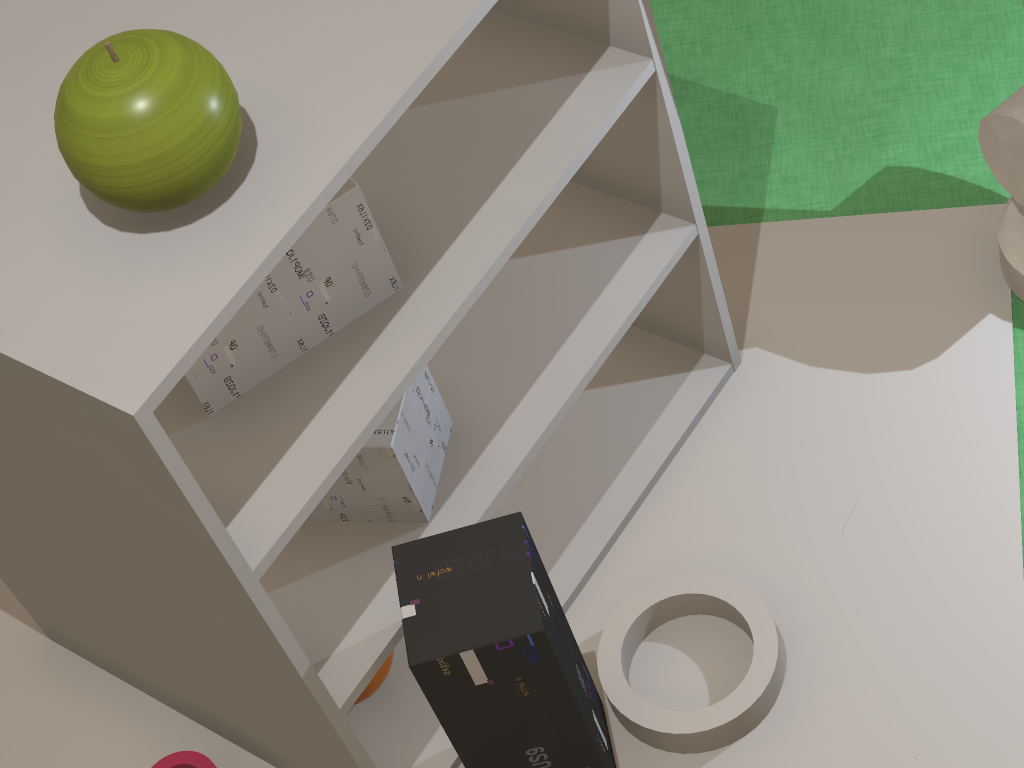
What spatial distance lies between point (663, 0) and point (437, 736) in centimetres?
61.2

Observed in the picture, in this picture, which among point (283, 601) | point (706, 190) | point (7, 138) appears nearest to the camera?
point (7, 138)

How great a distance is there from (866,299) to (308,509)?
1.584ft

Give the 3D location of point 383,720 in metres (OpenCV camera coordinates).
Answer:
(-0.075, 0.196, 1.229)

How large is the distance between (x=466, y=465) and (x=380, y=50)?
0.898ft

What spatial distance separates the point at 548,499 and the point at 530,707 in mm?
252

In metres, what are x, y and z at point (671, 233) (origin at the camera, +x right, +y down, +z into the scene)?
(0.092, -0.087, 1.221)

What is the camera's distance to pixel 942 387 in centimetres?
128.5

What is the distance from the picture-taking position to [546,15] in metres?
1.144

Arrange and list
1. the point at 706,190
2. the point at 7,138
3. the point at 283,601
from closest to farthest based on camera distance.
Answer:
the point at 7,138
the point at 283,601
the point at 706,190

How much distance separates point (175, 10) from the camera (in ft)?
3.354

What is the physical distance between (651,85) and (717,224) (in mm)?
286

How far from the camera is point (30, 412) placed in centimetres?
95.6

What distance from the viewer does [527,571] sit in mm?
1030

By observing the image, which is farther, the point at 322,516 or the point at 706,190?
the point at 706,190

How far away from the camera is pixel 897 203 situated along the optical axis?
1.384m

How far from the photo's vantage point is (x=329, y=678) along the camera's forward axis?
3.587ft

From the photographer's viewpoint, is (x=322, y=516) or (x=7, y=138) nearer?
(x=7, y=138)

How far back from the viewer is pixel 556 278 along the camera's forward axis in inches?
48.08

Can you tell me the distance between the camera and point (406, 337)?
1.041m

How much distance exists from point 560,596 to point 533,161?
28.9 centimetres

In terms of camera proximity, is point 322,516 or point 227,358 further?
point 322,516

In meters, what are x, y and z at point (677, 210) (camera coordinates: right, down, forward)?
(0.096, -0.100, 1.221)
